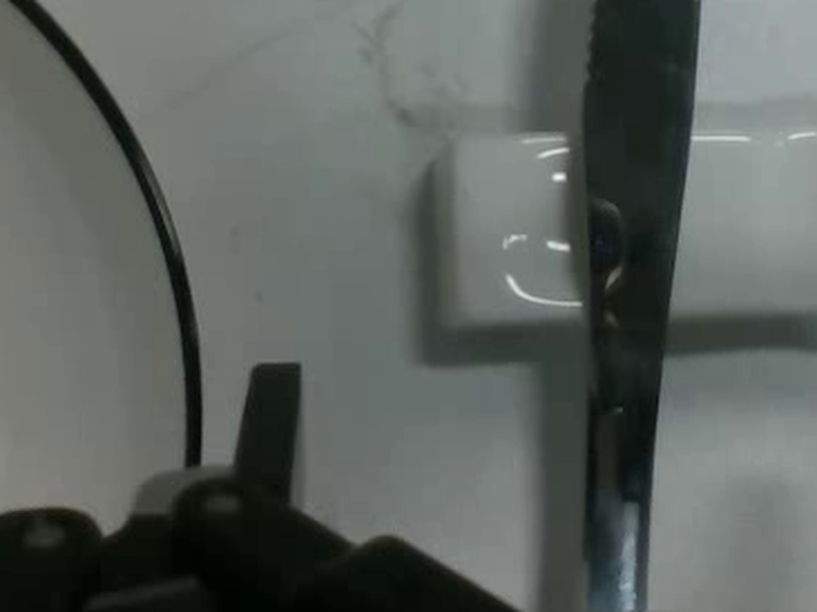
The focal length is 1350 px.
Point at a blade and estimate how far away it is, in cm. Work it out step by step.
Pixel: (639, 101)
Edge pixels: (584, 131), (688, 140)
Size in pixels = sqrt((688 - 584)^2 + (140 - 131)^2) = 104 px
Real size ≈ 1.7 cm
Depth = focal length * real size / size in pixels = 1350 * 1.7 / 104 = 22.1 cm
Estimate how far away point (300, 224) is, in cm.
22.6
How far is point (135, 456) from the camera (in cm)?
21.5
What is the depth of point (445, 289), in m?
0.220
